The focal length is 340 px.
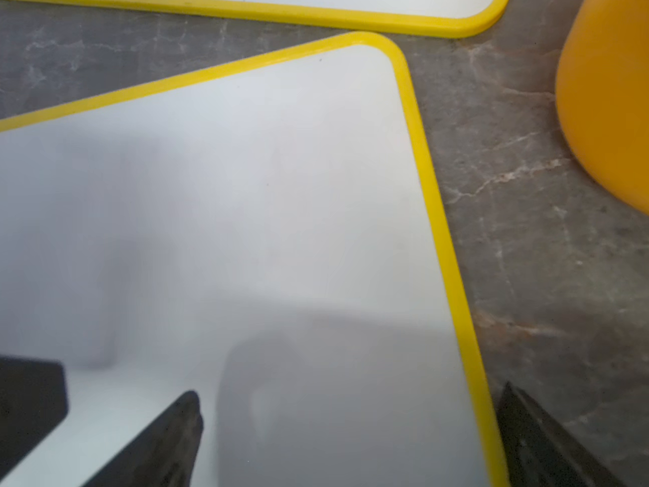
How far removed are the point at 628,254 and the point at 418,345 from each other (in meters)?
0.072

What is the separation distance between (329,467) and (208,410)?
43mm

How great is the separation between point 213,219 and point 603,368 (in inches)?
5.41

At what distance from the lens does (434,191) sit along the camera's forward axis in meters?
0.119

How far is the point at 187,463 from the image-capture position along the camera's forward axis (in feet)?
0.324

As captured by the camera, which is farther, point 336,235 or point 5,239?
point 5,239

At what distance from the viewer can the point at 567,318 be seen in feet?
0.330

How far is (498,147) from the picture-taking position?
118mm

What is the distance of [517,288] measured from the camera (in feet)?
0.347

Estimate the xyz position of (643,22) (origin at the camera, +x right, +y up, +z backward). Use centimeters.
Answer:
(6.5, 4.2, -6.2)

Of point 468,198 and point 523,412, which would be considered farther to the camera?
point 468,198

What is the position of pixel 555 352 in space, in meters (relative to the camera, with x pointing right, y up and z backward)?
(0.070, -0.030, -0.099)

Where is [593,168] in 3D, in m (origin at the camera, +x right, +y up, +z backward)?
(0.081, 0.021, -0.096)

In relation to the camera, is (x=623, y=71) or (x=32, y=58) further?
(x=32, y=58)

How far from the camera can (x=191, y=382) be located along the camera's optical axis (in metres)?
0.120

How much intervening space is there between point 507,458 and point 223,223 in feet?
0.384

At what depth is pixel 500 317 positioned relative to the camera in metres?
0.105

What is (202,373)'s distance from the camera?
0.120 m

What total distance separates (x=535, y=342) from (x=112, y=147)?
0.590ft

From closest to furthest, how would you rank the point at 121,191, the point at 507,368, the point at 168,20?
the point at 507,368, the point at 121,191, the point at 168,20

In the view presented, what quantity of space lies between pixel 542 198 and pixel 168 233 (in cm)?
13.8

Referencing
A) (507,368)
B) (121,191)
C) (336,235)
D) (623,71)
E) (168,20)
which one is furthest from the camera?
(168,20)

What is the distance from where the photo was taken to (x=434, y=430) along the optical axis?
101mm
